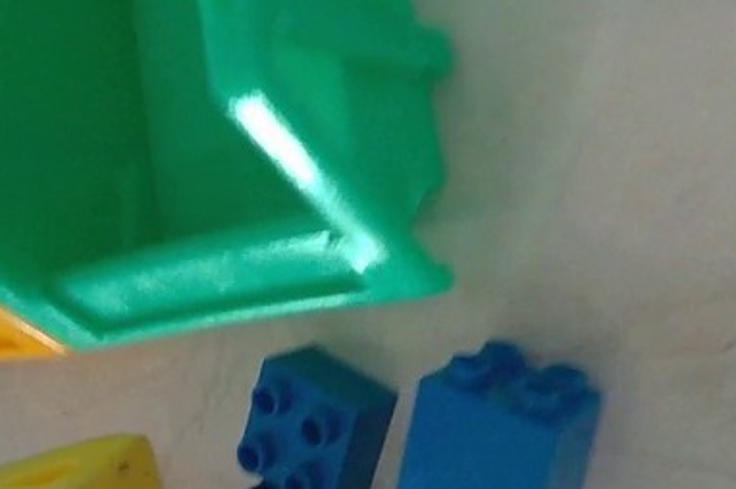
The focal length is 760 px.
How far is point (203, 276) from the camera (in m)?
0.176
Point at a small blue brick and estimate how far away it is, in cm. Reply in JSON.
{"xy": [309, 424], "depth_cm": 18.8}
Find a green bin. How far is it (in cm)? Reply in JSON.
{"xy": [31, 49], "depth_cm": 20.7}
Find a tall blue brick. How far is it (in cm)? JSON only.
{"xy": [492, 474], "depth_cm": 15.1}
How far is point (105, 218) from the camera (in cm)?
21.7
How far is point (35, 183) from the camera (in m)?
0.200
